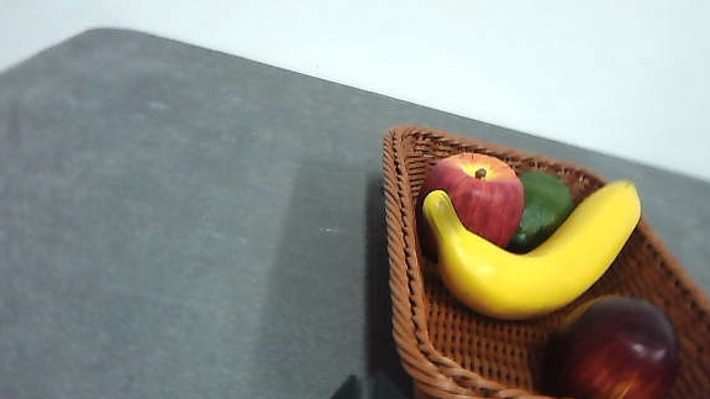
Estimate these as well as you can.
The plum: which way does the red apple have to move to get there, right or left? right
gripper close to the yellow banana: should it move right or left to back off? left
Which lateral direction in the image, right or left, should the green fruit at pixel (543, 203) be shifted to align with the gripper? left
